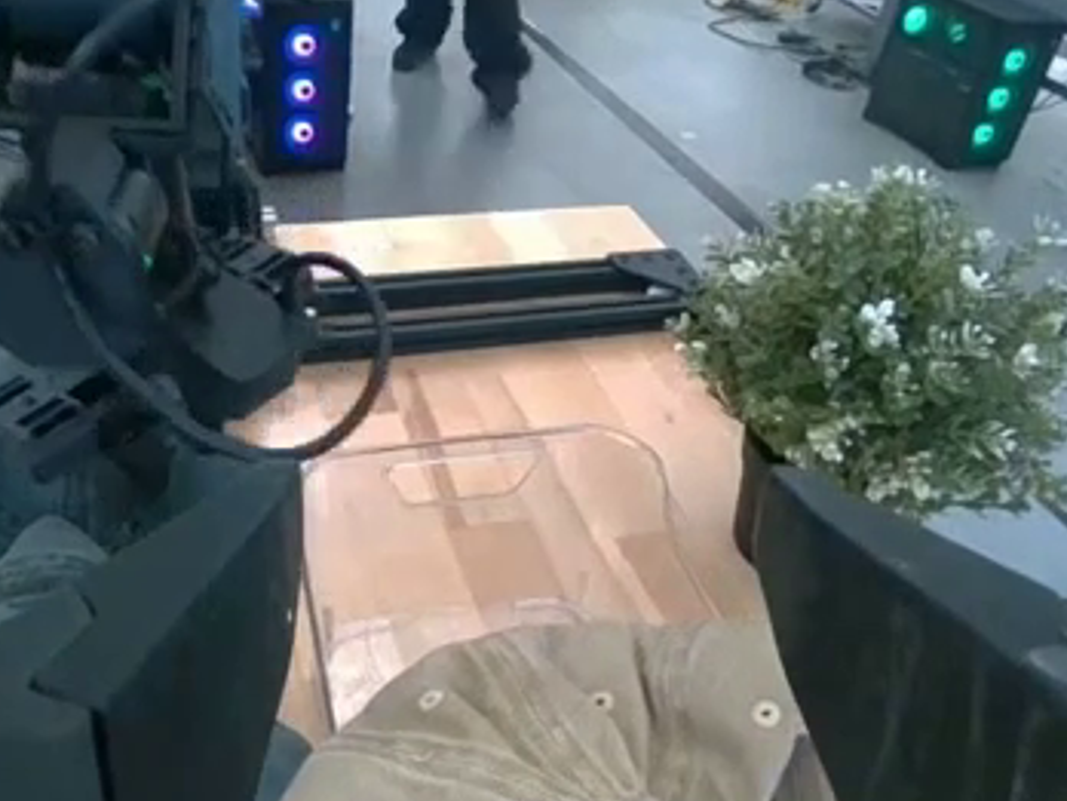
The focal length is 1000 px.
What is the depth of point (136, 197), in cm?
37.1
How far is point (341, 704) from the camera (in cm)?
46.6
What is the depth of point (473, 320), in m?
0.71
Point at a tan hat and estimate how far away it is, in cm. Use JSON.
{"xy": [547, 781], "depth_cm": 27.0}
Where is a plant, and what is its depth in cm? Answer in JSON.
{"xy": [881, 345], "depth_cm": 42.1}
